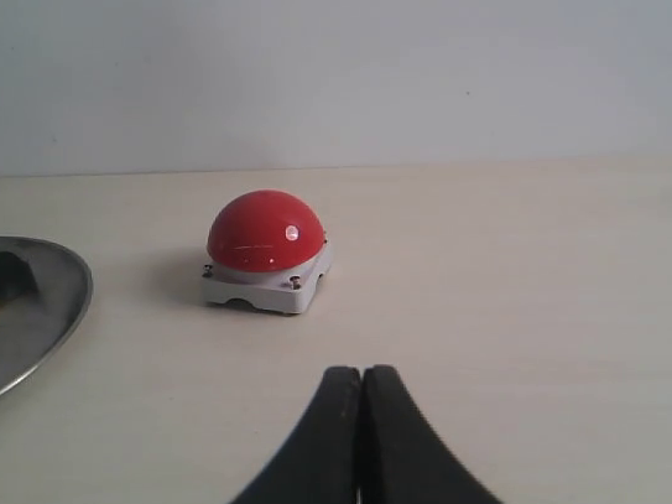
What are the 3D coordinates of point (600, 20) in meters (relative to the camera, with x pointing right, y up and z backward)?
(0.256, 0.224, -0.583)

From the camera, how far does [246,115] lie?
2.176 feet

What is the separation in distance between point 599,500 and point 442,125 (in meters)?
0.434

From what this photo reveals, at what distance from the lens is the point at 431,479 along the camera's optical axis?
7.8cm

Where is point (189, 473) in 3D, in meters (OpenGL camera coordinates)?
(-0.080, -0.122, -0.344)

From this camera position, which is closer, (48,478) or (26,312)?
(48,478)

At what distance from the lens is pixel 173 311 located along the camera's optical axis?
0.475m

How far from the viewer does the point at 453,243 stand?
0.531 metres

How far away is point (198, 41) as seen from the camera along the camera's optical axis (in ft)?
2.038

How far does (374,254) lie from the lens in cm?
52.4

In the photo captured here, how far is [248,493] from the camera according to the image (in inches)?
2.97

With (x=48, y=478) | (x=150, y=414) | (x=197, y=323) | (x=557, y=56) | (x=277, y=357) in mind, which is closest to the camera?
(x=48, y=478)

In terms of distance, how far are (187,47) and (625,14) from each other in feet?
1.417

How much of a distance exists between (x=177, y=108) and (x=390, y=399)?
0.617 metres

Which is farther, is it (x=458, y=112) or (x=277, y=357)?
(x=458, y=112)

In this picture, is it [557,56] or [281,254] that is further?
[557,56]

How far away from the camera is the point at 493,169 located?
66.0cm

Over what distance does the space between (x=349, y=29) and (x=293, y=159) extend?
15.7 cm

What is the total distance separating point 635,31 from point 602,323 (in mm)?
328

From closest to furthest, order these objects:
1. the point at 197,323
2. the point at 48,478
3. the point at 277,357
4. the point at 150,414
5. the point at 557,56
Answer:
the point at 48,478 < the point at 150,414 < the point at 277,357 < the point at 197,323 < the point at 557,56

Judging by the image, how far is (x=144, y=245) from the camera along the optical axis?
56.7 centimetres

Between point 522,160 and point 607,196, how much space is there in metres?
0.111

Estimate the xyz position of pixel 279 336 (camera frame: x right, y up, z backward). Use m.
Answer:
(-0.041, -0.060, -0.439)
